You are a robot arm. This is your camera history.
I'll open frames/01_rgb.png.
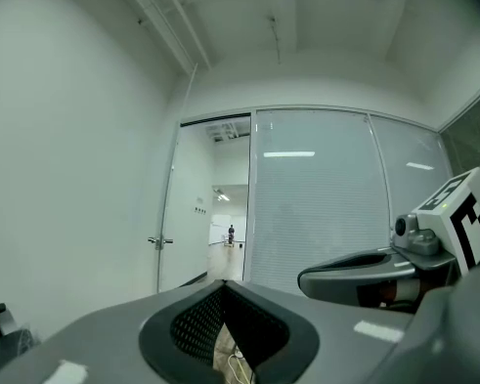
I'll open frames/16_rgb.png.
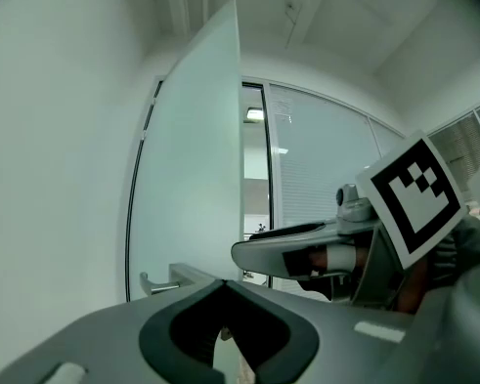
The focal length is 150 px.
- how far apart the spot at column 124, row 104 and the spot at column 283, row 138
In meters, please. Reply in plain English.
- The straight-line distance between the spot at column 124, row 104 and the spot at column 283, row 138 is 1.201 meters.
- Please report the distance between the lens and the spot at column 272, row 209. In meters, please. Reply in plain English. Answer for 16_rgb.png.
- The photo places the spot at column 272, row 209 at a depth of 0.844 meters.
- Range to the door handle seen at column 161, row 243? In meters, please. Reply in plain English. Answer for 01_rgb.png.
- Judging by eye, the door handle seen at column 161, row 243 is 0.587 meters from the camera.
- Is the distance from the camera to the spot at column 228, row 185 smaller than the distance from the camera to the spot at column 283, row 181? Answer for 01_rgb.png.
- nope
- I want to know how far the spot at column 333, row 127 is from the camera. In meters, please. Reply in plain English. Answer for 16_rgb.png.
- Looking through the camera, the spot at column 333, row 127 is about 1.120 meters away.
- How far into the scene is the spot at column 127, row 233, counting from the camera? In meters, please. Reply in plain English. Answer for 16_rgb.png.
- The spot at column 127, row 233 is at a depth of 0.676 meters.
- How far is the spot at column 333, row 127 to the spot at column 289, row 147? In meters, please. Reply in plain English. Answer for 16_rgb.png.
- From the spot at column 333, row 127 to the spot at column 289, row 147 it is 0.542 meters.
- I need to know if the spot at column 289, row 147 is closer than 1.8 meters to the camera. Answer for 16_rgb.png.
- yep
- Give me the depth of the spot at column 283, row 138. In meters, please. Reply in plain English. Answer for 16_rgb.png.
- The distance from the camera to the spot at column 283, row 138 is 0.985 meters.
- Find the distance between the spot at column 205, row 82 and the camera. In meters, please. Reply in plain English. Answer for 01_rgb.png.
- The distance between the lens and the spot at column 205, row 82 is 1.694 meters.
